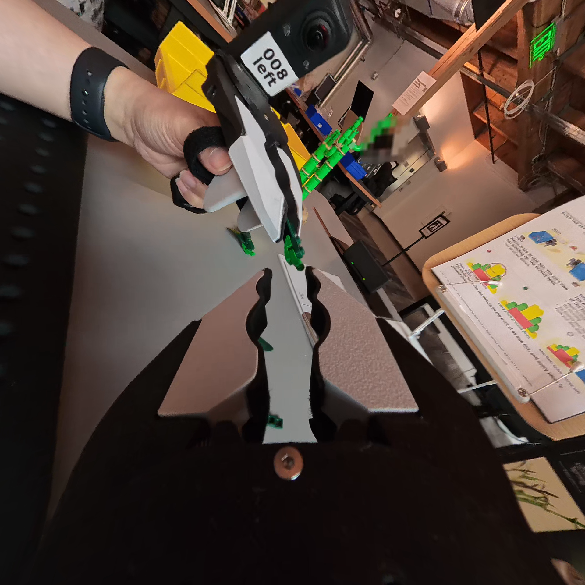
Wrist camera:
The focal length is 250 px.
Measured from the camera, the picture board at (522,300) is 412 mm away.
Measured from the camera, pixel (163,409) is 64 mm away.
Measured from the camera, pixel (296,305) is 349 mm away.
